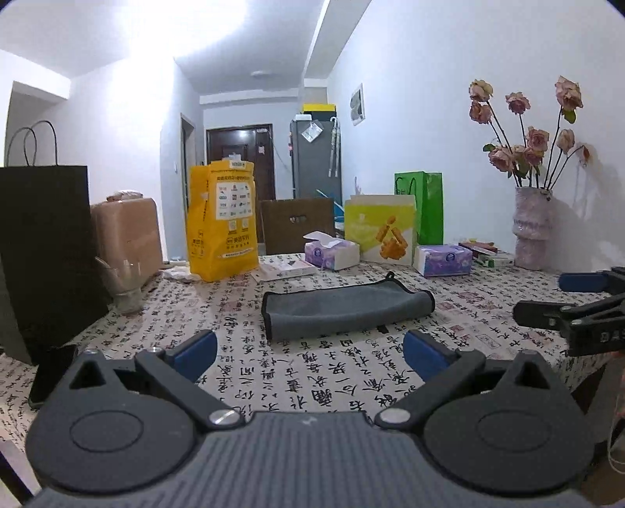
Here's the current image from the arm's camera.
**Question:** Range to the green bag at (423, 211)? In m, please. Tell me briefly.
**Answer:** Estimated at 0.8 metres.

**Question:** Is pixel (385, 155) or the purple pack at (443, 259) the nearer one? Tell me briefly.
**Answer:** The nearer one is the purple pack at (443, 259).

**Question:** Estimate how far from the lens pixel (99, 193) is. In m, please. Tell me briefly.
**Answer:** That's 2.5 metres.

